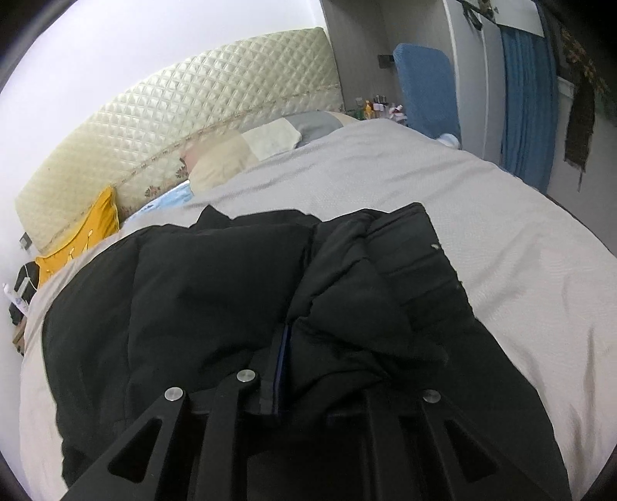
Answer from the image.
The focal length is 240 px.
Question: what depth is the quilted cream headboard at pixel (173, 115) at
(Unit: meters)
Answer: 0.691 meters.

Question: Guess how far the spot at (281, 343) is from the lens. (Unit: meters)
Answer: 0.095 meters.

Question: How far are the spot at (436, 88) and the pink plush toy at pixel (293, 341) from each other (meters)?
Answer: Not visible.

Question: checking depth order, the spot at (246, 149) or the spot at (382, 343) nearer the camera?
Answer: The spot at (382, 343).

